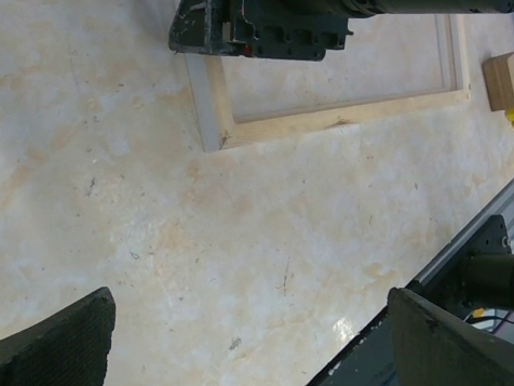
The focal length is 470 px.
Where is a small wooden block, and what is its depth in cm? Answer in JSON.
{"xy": [502, 71], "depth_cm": 54.5}
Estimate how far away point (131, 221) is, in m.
0.301
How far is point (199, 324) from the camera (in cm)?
33.5
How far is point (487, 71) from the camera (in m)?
0.555
